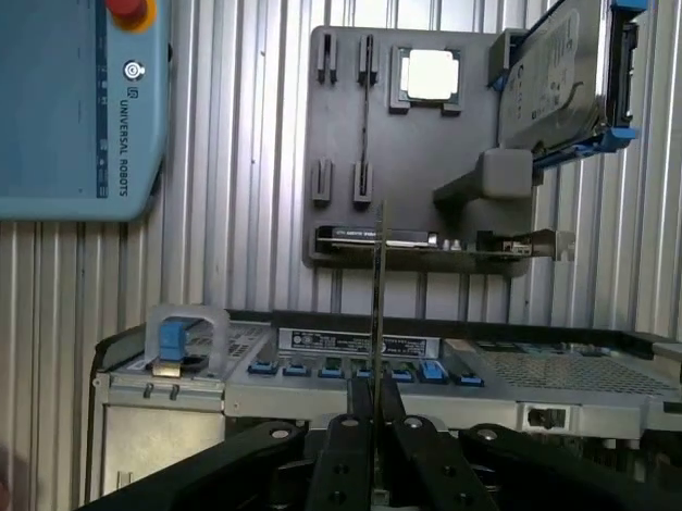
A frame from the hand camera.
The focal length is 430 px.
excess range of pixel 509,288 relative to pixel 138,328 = 5 in.
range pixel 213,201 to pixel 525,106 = 11 in.
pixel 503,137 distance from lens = 15 in.
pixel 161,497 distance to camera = 3 in.
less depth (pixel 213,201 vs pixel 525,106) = Pixel 525,106.
